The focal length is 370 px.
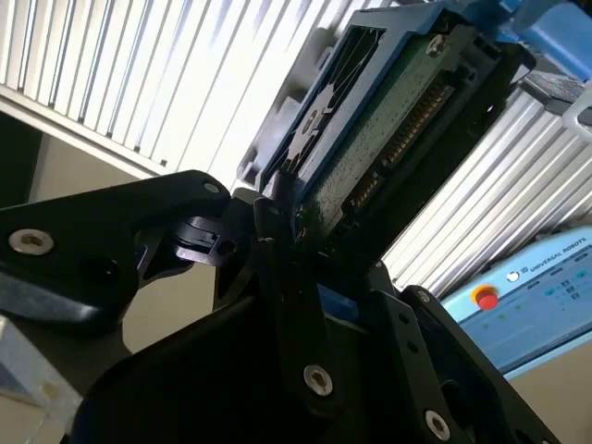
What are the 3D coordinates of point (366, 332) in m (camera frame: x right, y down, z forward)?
(0.018, 0.028, 0.096)

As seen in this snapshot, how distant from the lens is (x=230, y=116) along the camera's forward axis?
0.480 meters

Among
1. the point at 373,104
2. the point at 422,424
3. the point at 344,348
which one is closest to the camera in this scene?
the point at 422,424

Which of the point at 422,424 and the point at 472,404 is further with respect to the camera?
the point at 472,404

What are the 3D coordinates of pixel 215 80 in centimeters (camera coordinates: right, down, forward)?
(-10.3, -18.3, 46.0)

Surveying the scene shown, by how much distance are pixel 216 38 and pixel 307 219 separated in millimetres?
399

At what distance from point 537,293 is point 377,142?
584mm

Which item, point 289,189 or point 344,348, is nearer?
point 344,348

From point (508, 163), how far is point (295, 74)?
1.012 feet

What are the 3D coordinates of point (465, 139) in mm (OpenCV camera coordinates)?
(43, -22, 93)

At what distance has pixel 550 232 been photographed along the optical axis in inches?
20.88

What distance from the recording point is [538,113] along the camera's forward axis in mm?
456

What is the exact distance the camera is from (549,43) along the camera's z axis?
0.075 meters

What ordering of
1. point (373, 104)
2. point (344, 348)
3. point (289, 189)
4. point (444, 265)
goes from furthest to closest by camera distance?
point (444, 265)
point (289, 189)
point (373, 104)
point (344, 348)

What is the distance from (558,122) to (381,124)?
1.586 ft

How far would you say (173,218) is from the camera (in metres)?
0.090

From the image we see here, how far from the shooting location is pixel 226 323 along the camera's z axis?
0.074 metres

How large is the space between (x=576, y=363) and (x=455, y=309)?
1.718 m

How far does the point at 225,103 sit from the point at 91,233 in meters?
0.435

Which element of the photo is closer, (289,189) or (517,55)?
(517,55)

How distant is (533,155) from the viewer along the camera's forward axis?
0.484 meters

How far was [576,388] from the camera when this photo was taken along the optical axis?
6.029ft

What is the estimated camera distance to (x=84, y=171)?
4.690ft
